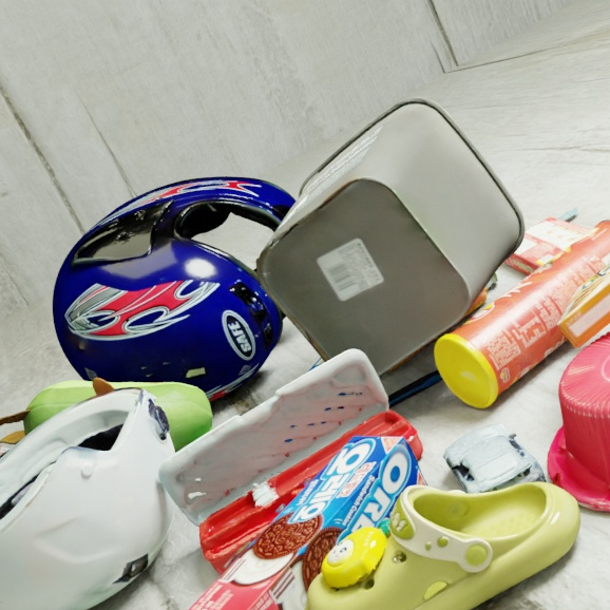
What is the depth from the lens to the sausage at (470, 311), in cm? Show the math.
Opposite edges: (383, 376), (489, 286)
True size across the view ≈ 14.8 cm
Size in the image = sqrt((489 - 383)^2 + (376 - 286)^2) = 139 px
Focal length ≈ 970 px
Distance from the camera = focal length * true size / size in the image = 970 * 14.8 / 139 = 103.3 cm
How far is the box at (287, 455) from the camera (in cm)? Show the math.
Opposite edges: (181, 512), (387, 393)
True size across the view ≈ 19.7 cm
Size in the image = sqrt((387 - 181)^2 + (512 - 393)^2) = 238 px
Distance from the camera = focal length * true size / size in the image = 970 * 19.7 / 238 = 80.3 cm
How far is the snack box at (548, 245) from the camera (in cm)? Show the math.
Opposite edges: (508, 265), (571, 222)
True size across the view ≈ 8.5 cm
Size in the image = sqrt((571 - 508)^2 + (265 - 222)^2) = 76 px
Distance from the camera = focal length * true size / size in the image = 970 * 8.5 / 76 = 108.5 cm
